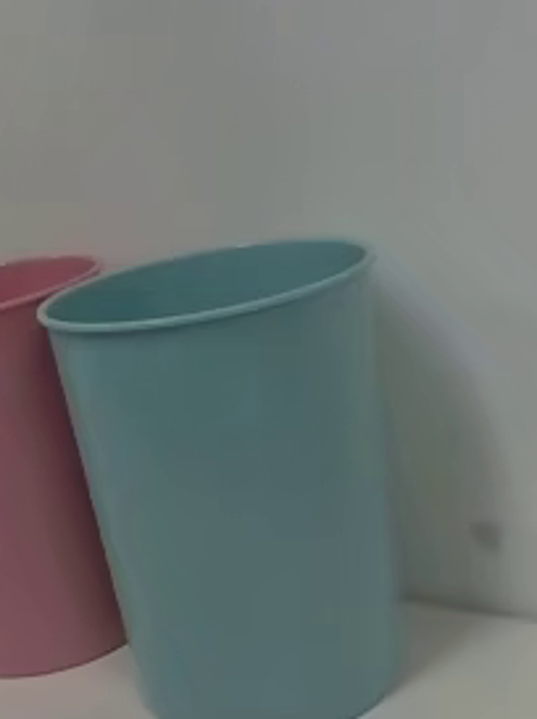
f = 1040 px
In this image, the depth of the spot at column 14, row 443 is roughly 568 millimeters.
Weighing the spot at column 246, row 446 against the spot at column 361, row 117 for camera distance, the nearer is the spot at column 246, row 446.
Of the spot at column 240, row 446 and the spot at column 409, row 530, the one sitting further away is the spot at column 409, row 530.
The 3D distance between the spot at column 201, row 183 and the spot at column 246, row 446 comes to 209 millimeters.
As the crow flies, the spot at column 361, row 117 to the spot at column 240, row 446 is 195 millimeters.
